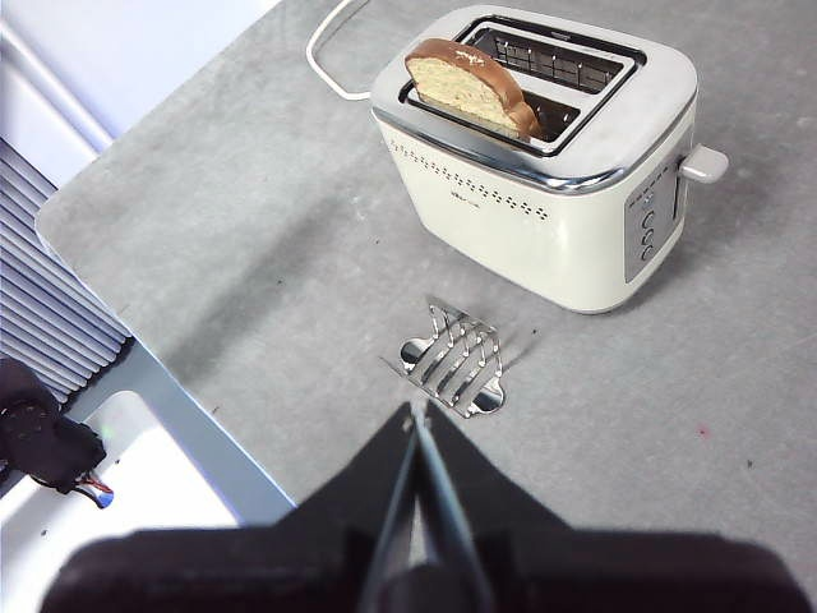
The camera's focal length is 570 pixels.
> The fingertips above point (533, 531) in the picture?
Yes
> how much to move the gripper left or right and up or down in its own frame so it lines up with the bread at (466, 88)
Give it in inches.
Right 1.3 in; up 2.6 in
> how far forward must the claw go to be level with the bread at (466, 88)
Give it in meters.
About 0.335 m
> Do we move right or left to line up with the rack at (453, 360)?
Right
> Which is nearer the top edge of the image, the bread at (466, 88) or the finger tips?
The bread at (466, 88)
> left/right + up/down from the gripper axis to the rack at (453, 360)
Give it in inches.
Right 1.3 in; down 6.7 in
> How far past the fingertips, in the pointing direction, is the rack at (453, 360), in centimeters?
About 37.7 cm
